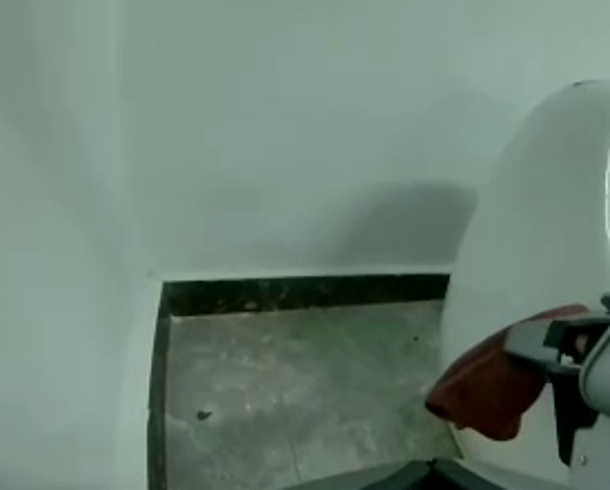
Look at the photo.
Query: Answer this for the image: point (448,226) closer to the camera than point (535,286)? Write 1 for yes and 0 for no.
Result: 0
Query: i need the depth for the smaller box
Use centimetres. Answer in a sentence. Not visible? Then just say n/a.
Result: n/a
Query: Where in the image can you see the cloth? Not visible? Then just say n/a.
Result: (481,379)
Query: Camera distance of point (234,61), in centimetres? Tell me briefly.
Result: Close to 48.0 centimeters.
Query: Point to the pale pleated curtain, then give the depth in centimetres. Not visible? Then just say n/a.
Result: n/a
